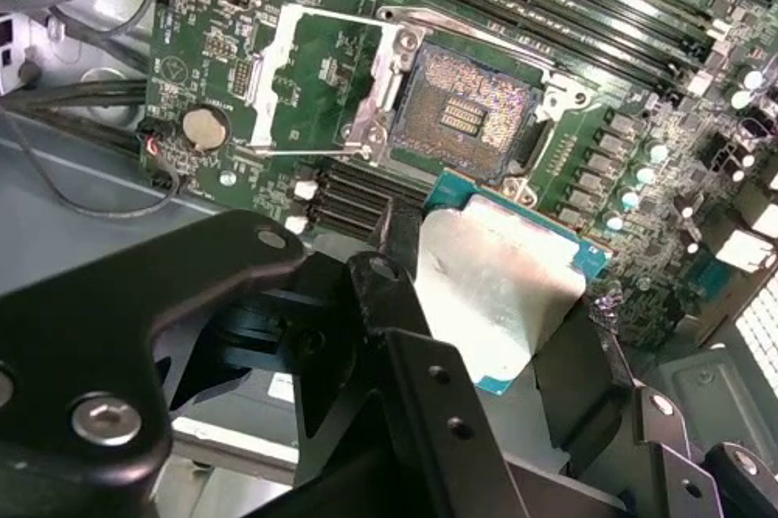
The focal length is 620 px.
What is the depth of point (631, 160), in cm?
30.1
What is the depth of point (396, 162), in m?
0.30
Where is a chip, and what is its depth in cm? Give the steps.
Location: (466, 113)
Opposite edges: (408, 93), (519, 136)
Size in pixels = sqrt((519 - 408)^2 + (136 - 93)^2) = 119 px
True size ≈ 5.6 cm
Distance from the camera = focal length * true size / size in pixels = 620 * 5.6 / 119 = 29.2 cm
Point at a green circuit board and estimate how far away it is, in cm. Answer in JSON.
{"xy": [652, 25], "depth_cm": 26.3}
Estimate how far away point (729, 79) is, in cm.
27.7
